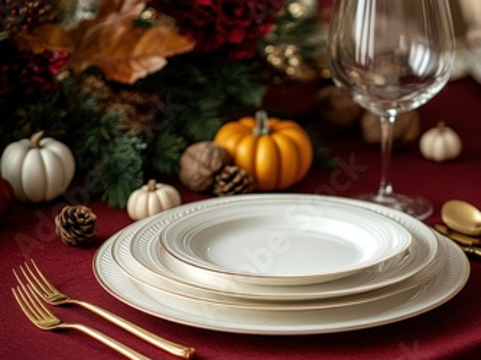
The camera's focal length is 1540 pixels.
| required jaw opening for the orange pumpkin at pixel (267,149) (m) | 0.10 |
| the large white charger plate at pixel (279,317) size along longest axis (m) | 0.27 |
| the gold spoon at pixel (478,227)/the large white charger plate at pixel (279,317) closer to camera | large white charger plate |
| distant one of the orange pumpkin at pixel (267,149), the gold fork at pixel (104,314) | orange pumpkin |
